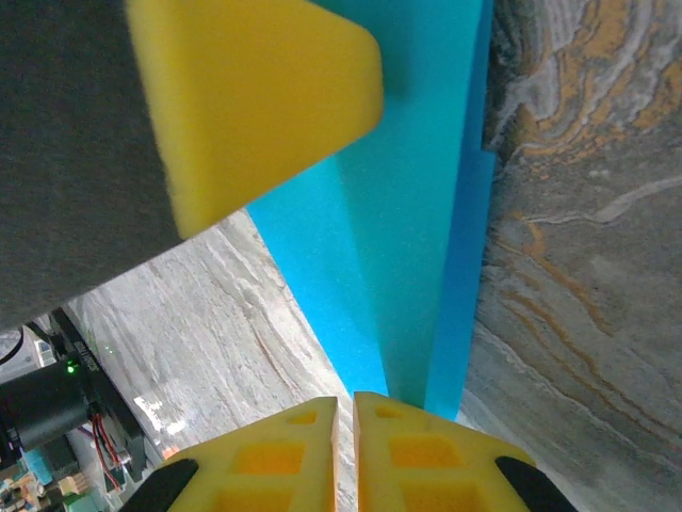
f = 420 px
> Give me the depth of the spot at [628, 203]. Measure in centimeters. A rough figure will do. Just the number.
6
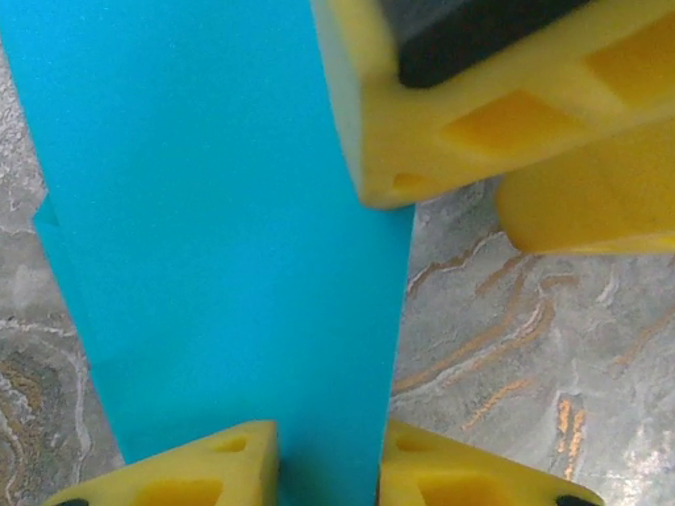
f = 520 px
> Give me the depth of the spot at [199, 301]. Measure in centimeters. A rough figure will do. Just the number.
10
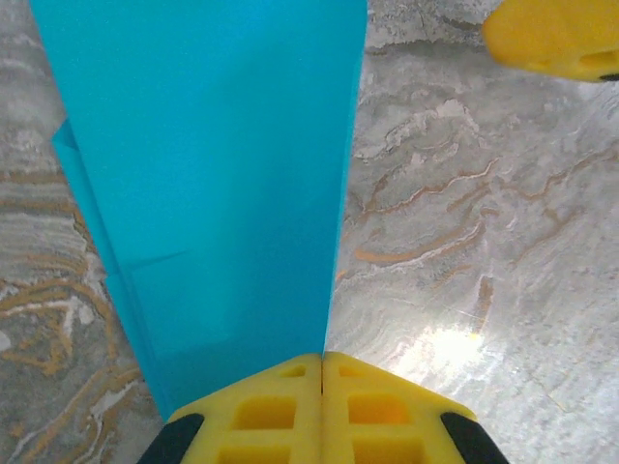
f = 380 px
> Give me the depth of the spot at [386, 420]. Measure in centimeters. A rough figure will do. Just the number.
7
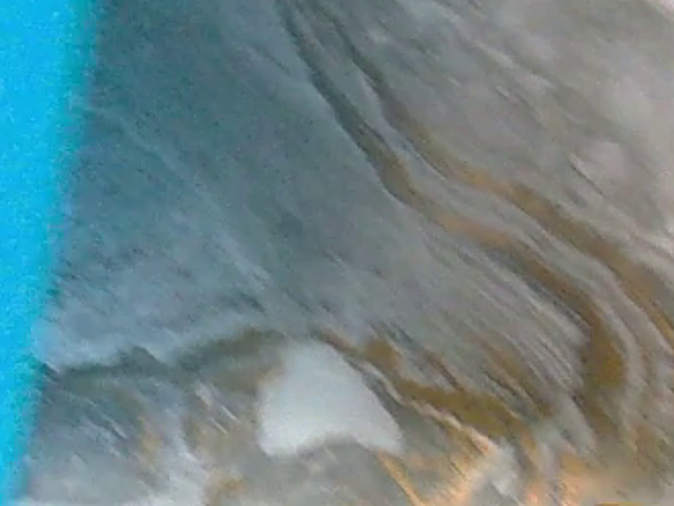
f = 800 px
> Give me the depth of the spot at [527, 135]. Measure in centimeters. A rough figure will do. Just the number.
10
